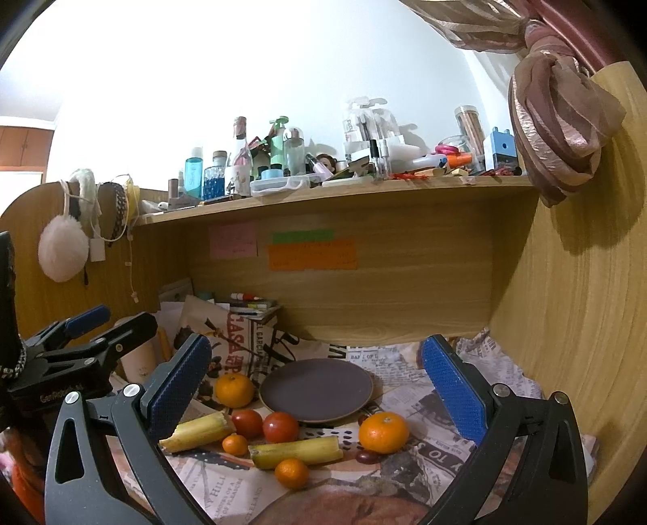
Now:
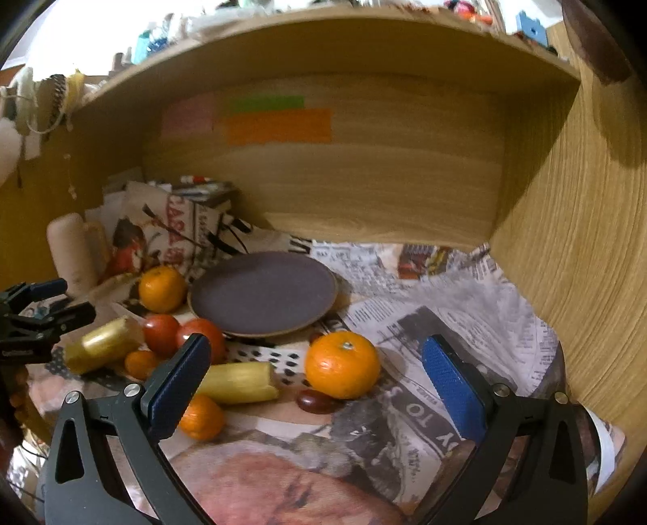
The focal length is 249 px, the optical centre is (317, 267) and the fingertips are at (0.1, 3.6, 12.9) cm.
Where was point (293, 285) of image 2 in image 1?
[338, 383]
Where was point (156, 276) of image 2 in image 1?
[232, 380]
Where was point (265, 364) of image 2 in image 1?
[332, 437]
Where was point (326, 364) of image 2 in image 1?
[374, 432]
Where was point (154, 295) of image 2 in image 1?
[231, 395]
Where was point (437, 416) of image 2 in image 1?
[450, 455]
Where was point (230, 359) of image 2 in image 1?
[301, 438]
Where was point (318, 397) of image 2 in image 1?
[370, 453]
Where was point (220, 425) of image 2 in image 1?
[306, 478]
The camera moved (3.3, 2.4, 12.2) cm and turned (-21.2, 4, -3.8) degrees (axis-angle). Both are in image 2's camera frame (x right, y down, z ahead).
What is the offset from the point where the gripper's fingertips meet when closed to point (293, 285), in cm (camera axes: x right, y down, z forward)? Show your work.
Match in image 1: (338, 383)
Lens distortion: too large to triangulate
Estimated depth ≈ 34.4 cm
Right of the camera = (x − centre x) × depth / focal length = (293 − 317) × 34.4 / 249 = -3.3 cm
Down from the camera = (y − centre y) × depth / focal length = (285 − 267) × 34.4 / 249 = 2.5 cm
From the fingertips = (right, down, depth) − fingertips = (-3.3, 2.5, 34.4) − (0.1, 3.6, 12.9) = (-3.4, -1.1, 21.5) cm
Between the fingers? no
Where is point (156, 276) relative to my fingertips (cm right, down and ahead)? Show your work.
Match in image 1: (232, 380)
Lens distortion: too large to triangulate
Estimated depth ≈ 27.5 cm
Right of the camera ≈ -20.9 cm
Down from the camera ≈ 1.2 cm
From the fingertips = (right, down, depth) − fingertips = (-20.9, 1.2, 27.5) − (0.1, 3.6, 12.9) = (-21.0, -2.4, 14.6) cm
Between the fingers? no
